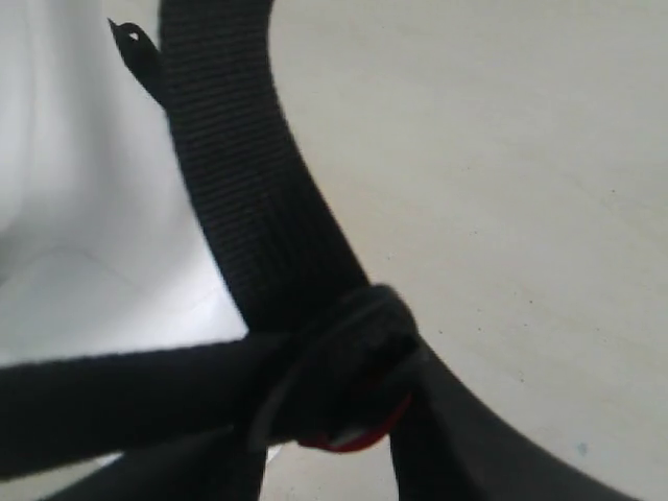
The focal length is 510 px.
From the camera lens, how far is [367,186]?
318mm

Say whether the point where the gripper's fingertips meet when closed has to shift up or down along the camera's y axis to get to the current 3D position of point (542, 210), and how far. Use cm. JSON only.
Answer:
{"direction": "up", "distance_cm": 4.2}

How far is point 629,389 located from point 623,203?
0.330ft

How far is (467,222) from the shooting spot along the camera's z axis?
29.4 centimetres

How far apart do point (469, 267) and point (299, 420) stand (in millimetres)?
217

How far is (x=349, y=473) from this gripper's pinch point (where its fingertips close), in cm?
14.9

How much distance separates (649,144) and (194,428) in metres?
0.313

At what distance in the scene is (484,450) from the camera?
0.070 m

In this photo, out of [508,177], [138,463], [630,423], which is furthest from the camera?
[508,177]

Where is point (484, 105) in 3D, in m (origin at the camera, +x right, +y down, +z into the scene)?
(0.097, -0.079, 0.331)

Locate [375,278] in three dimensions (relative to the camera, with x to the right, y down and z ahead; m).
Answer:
(0.024, 0.027, 0.288)

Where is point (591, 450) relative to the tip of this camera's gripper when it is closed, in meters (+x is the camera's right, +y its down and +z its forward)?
(0.115, 0.066, 0.109)

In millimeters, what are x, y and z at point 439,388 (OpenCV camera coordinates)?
(18, 28, 89)

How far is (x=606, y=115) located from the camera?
310 millimetres

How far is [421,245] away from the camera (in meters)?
0.292

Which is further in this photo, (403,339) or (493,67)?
(493,67)

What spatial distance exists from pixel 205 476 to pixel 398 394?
0.117 ft

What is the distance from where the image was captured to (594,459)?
0.747 ft

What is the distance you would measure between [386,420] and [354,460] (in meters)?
0.175

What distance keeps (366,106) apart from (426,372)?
278 millimetres

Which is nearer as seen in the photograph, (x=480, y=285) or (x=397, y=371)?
(x=397, y=371)

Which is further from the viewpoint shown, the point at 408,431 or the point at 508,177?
the point at 508,177

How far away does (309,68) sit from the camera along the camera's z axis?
0.375 metres

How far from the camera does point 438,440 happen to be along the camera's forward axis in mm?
73

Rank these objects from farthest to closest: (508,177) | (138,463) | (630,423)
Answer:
(508,177) > (630,423) > (138,463)

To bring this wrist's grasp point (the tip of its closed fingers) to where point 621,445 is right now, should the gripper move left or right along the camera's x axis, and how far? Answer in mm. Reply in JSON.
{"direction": "right", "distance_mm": 127}

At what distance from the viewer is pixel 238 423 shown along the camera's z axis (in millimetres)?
75
